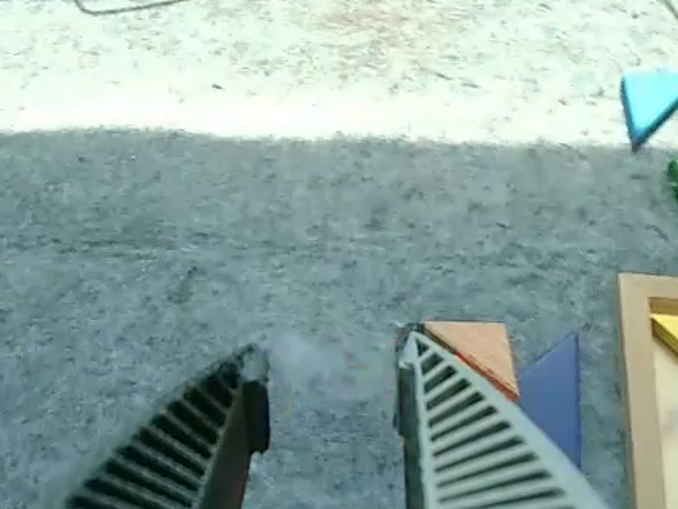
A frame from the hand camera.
Prompt: From the camera, how far is point 649,2? Reply in plain English.
Response: Around 14.0in.

Prompt: Which is farther from the spot the photo was taken from, point 377,311 or point 311,108? Reply in plain English.
Response: Point 311,108 is deeper.

Prompt: Estimate how far point 649,2 lies from the tan triangle @ 477,346 in the physical scene. Reply in plain English.
Response: That's roughly 8.1in.

Prompt: From the camera's point of view, is point 329,3 more than 7in away? Yes or no?
Response: yes

